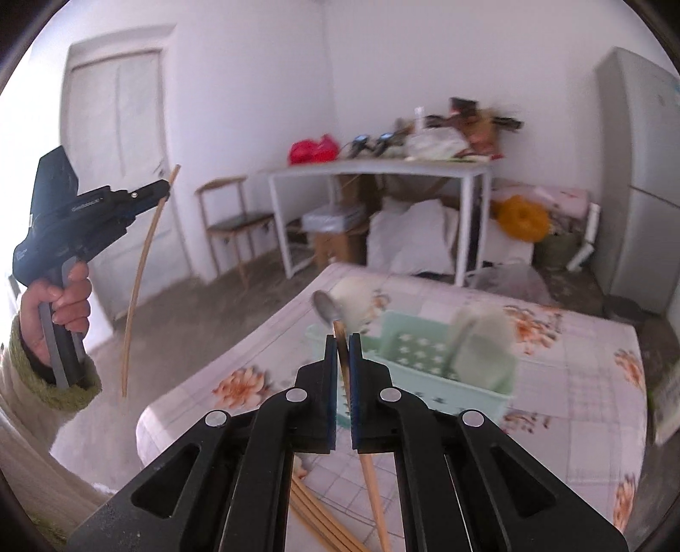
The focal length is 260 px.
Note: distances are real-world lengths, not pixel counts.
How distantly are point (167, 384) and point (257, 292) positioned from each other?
80.4cm

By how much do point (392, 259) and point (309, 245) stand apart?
787mm

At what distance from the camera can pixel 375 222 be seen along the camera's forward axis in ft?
4.77

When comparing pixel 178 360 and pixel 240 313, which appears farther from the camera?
pixel 240 313

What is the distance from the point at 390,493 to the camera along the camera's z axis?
199mm

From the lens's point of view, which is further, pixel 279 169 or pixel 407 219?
pixel 407 219

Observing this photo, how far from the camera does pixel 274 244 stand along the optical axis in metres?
2.23

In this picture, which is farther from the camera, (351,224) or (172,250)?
(172,250)

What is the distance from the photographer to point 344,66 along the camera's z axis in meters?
2.00

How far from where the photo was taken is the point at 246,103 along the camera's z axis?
1.67m

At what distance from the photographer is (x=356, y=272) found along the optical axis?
0.62 m

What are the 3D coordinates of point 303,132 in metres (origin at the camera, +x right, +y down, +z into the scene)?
(-0.349, -1.330, 2.168)

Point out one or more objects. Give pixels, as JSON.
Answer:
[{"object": "floral bench", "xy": [575, 405]}]

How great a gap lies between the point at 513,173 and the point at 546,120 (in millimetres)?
546

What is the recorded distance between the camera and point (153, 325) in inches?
51.86

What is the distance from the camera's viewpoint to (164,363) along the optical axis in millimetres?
1014

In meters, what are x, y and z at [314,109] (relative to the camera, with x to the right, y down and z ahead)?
(-0.256, -1.617, 2.180)

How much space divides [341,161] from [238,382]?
100.7cm
